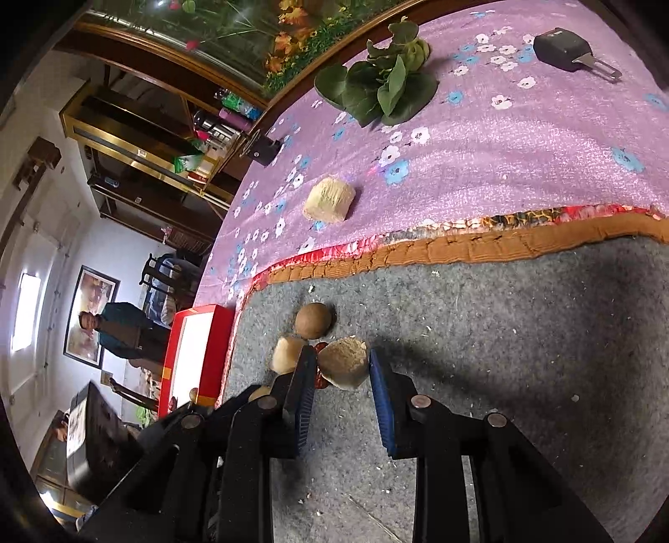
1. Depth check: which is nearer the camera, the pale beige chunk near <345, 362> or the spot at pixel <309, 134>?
The pale beige chunk near <345, 362>
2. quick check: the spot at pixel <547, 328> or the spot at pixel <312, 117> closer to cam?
The spot at pixel <547, 328>
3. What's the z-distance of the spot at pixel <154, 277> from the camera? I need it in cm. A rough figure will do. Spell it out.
Two hundred forty-eight centimetres
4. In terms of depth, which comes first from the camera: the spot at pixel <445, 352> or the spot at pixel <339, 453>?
The spot at pixel <445, 352>
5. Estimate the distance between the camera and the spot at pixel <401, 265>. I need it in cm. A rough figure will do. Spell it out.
Fifteen centimetres
